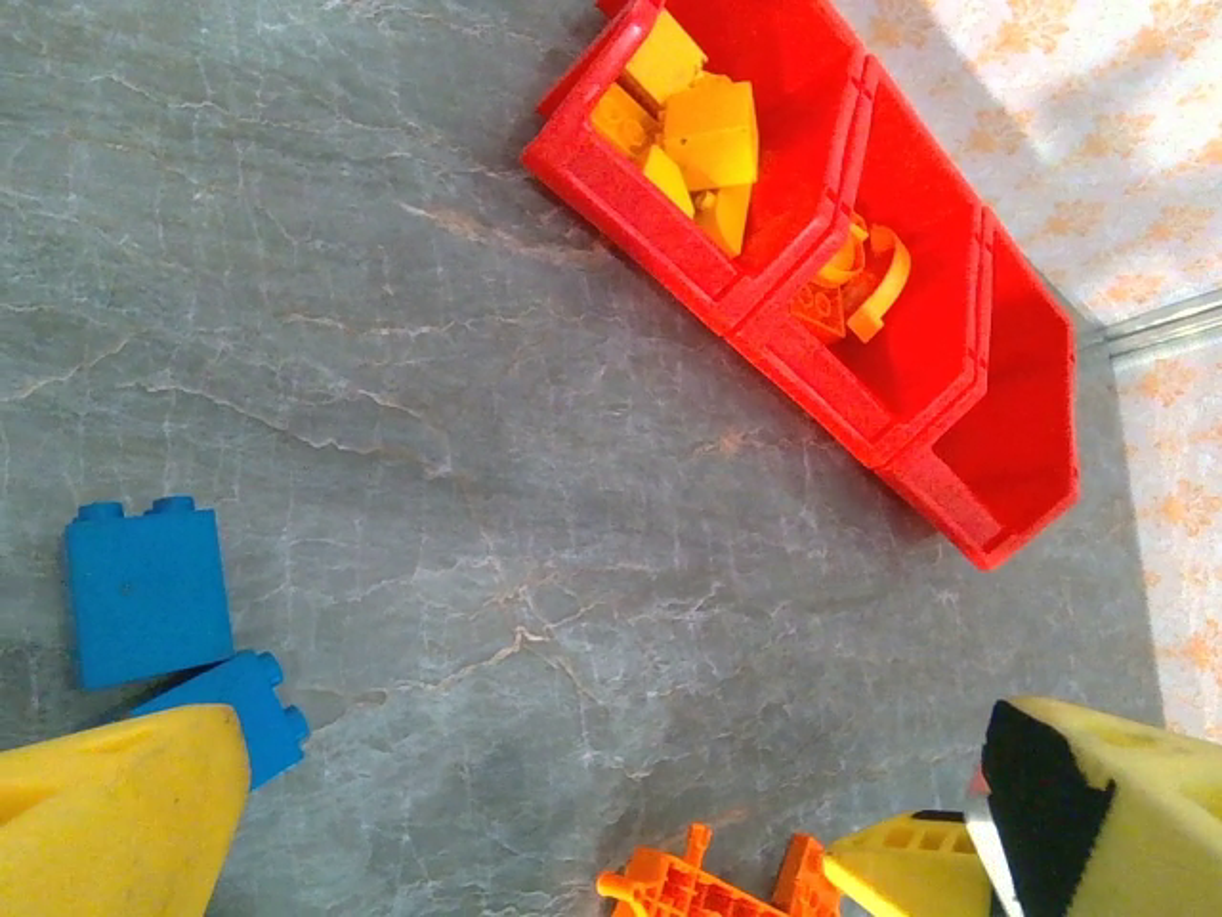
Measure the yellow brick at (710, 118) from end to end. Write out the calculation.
Actual size ≈ 5.2 cm
Endpoints: (710, 81), (710, 188)
Size in pixels = 188 - 81 = 107 px
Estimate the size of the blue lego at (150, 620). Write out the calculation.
Actual size ≈ 3.8 cm
Endpoints: (136, 517), (158, 676)
Size in pixels = √((158 - 136)² + (676 - 517)²) = 161 px
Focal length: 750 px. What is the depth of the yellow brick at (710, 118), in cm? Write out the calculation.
Distance from the camera = focal length × actual size / size in pixels = 750 × 5.2 / 107 = 36.4 cm
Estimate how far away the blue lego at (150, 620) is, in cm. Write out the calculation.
Distance from the camera = focal length × actual size / size in pixels = 750 × 3.8 / 161 = 17.7 cm
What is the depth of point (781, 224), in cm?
34.3
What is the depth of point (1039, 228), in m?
0.71
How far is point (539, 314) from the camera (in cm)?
31.6
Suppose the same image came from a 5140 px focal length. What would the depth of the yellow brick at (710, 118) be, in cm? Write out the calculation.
Distance from the camera = focal length × actual size / size in pixels = 5140 × 5.2 / 107 = 249.8 cm
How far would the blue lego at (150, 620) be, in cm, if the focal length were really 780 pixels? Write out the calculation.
Distance from the camera = focal length × actual size / size in pixels = 780 × 3.8 / 161 = 18.4 cm
